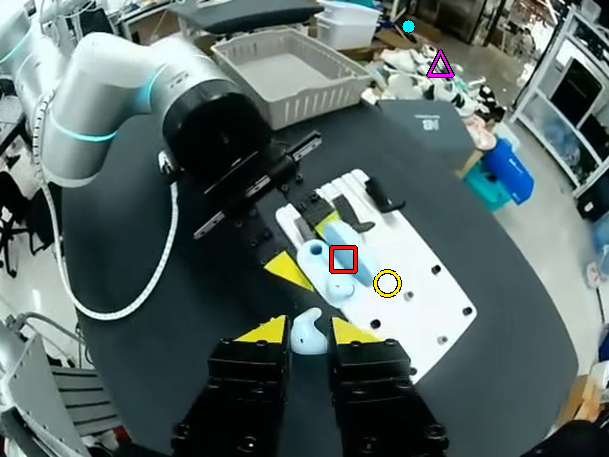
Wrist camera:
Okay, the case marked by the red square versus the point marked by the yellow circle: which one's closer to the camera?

The case marked by the red square.

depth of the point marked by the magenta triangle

34.9 inches.

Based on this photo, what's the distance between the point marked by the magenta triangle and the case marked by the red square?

49.4 inches.

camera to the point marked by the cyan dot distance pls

79.3 inches.

